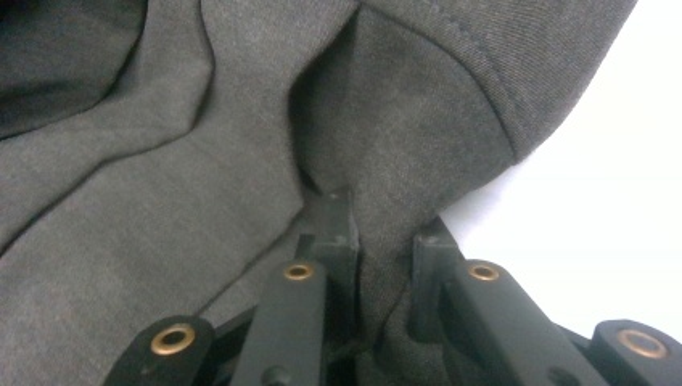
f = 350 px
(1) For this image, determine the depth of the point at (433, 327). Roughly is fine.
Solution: approx. 8 cm
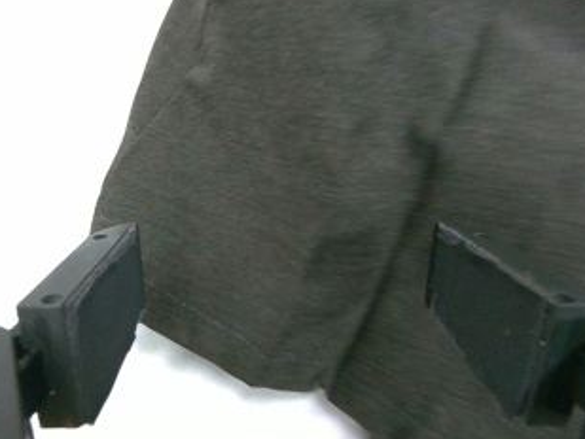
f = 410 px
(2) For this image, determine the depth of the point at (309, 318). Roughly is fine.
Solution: approx. 17 cm
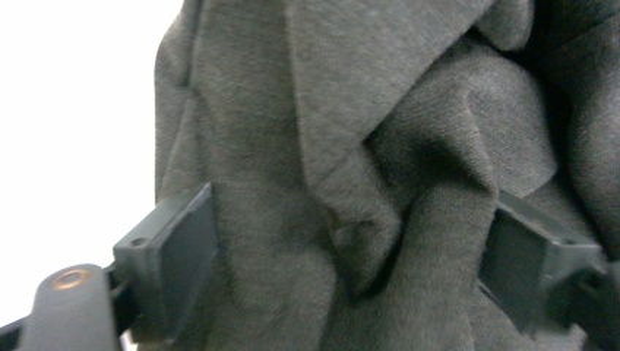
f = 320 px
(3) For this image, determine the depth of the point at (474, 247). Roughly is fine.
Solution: approx. 9 cm
